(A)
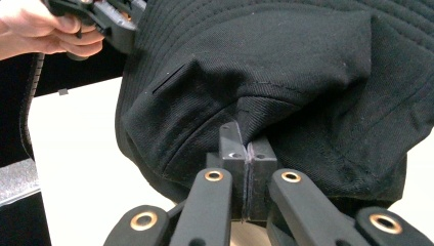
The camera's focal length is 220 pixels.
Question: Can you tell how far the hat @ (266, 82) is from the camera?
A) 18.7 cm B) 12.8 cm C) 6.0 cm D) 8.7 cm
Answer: D) 8.7 cm

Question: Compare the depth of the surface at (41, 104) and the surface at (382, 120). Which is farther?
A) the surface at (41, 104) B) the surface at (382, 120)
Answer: A) the surface at (41, 104)

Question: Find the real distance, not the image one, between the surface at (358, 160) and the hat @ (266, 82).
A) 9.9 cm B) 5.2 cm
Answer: B) 5.2 cm

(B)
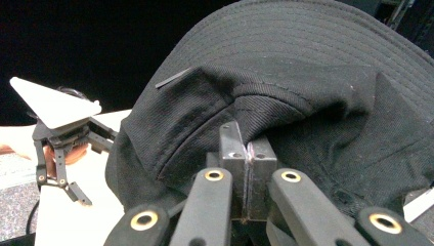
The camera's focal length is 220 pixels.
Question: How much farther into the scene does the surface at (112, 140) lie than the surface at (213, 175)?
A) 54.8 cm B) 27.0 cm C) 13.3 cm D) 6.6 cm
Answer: B) 27.0 cm

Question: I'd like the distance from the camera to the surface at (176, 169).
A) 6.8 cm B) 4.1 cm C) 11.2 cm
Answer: C) 11.2 cm

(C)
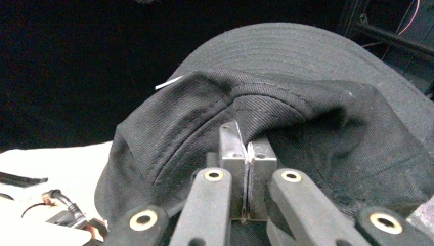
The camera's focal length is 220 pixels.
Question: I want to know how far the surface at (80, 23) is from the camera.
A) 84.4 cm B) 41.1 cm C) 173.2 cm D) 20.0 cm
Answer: A) 84.4 cm

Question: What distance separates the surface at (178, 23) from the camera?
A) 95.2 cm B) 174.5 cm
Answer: A) 95.2 cm

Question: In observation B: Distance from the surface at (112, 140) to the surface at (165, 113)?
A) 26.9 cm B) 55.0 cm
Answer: A) 26.9 cm

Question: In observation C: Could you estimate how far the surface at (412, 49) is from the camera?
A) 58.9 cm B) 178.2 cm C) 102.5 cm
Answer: C) 102.5 cm

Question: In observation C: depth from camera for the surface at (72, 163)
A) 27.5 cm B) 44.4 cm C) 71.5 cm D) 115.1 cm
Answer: D) 115.1 cm

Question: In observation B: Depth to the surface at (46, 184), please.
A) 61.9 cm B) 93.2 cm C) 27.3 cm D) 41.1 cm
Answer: C) 27.3 cm

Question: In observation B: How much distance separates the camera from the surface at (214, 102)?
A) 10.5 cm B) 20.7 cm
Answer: A) 10.5 cm

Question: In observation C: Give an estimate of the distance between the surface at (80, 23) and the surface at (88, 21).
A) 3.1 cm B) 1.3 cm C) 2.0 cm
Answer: A) 3.1 cm

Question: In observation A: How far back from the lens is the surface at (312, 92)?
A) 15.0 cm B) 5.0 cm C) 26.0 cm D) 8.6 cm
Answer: D) 8.6 cm

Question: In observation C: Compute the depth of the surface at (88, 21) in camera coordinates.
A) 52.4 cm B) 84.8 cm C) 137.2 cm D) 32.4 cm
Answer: B) 84.8 cm

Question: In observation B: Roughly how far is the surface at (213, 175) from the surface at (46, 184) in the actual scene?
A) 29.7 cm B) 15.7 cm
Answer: A) 29.7 cm

